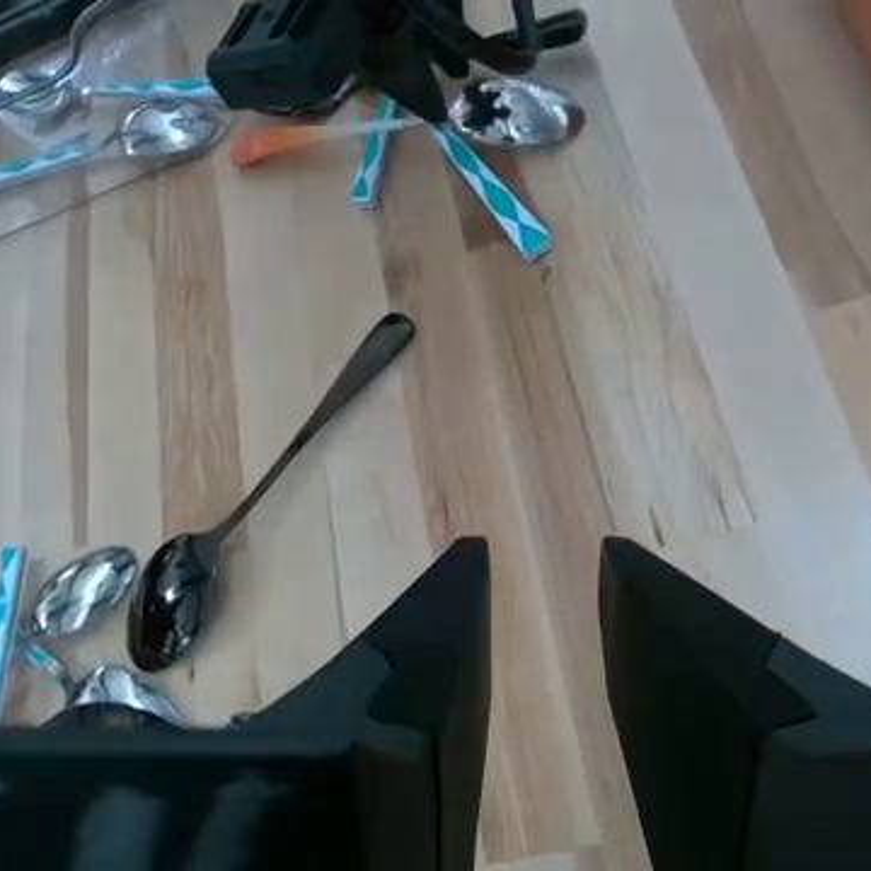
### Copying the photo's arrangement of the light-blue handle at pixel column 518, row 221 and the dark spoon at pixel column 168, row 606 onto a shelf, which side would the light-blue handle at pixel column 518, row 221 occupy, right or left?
Right.

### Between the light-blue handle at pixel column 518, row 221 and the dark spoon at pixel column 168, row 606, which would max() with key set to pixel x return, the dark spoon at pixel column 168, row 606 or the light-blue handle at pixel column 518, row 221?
The light-blue handle.

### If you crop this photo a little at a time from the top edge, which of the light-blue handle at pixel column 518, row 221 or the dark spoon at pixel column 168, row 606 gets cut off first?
The light-blue handle.

